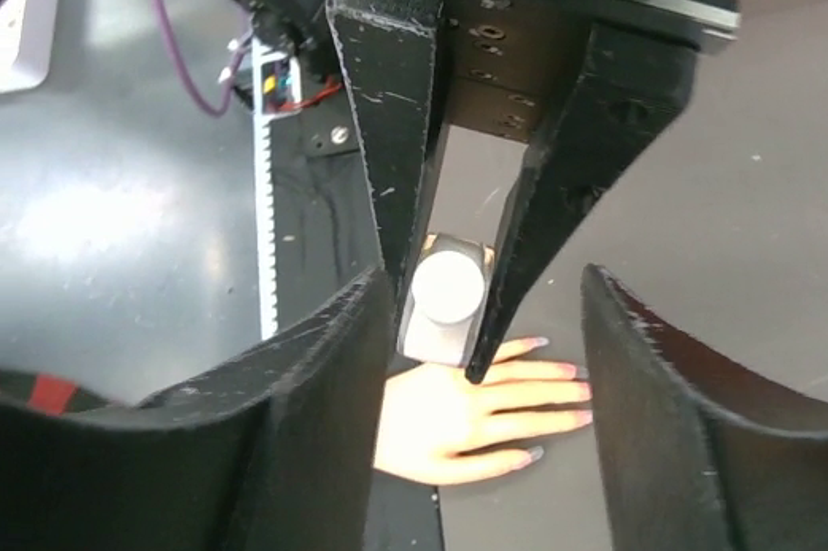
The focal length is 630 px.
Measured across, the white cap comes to 0.016 m.
